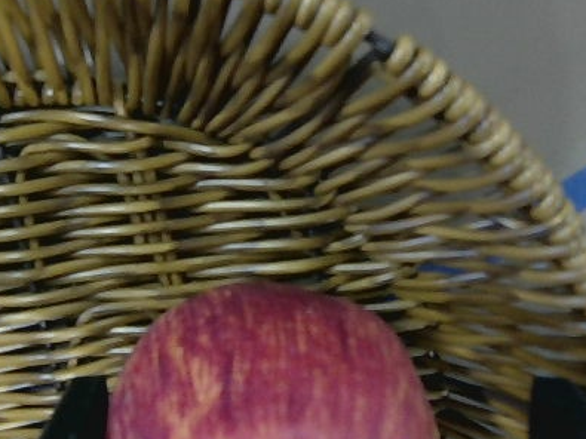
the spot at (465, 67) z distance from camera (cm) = 17
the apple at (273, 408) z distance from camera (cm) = 12
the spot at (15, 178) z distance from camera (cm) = 16
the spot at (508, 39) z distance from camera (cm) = 17
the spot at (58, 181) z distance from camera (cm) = 16
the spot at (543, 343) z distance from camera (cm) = 17
